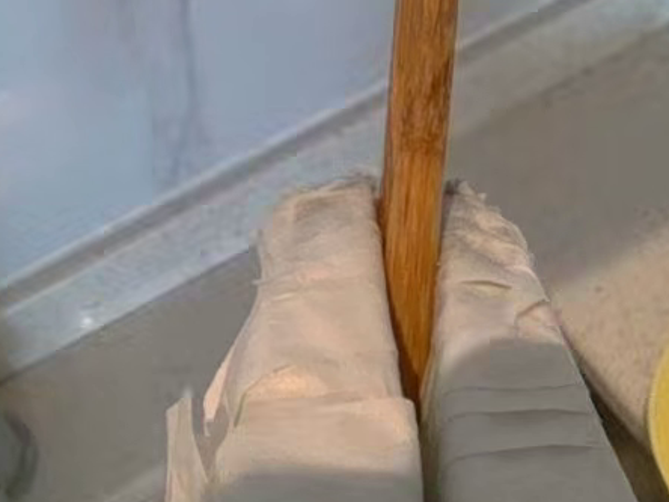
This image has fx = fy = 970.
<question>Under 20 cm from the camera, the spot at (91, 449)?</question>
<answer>No</answer>
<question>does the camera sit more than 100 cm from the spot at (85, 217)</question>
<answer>No</answer>
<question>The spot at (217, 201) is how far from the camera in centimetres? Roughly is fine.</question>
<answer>46 cm</answer>
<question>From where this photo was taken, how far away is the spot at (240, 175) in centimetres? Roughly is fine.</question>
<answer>46 cm</answer>
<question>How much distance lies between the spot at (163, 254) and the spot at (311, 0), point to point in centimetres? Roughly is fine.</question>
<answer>14 cm</answer>
